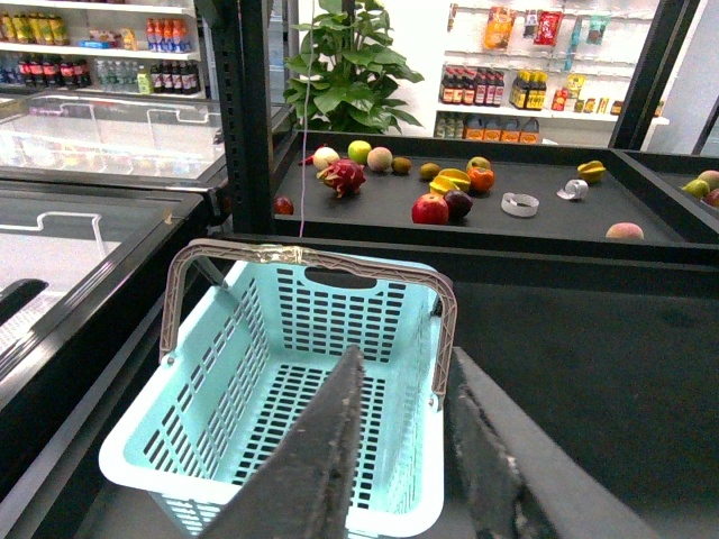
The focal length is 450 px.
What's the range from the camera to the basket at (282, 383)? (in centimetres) 69.4 centimetres
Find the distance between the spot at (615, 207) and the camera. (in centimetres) 137.2 centimetres
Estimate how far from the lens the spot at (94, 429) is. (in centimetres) 53.5 centimetres
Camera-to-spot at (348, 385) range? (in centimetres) 8.1 centimetres
